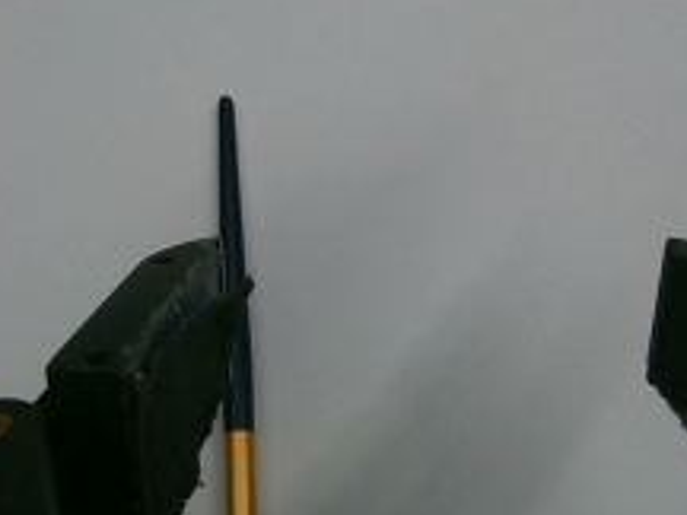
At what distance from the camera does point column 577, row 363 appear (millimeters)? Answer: Around 182 mm.
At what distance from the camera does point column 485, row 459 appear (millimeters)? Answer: Around 170 mm.
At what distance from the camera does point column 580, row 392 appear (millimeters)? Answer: Around 178 mm.
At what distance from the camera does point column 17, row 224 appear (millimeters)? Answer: Around 204 mm.
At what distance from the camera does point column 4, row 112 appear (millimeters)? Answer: Around 224 mm.
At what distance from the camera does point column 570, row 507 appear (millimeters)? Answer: Around 164 mm.
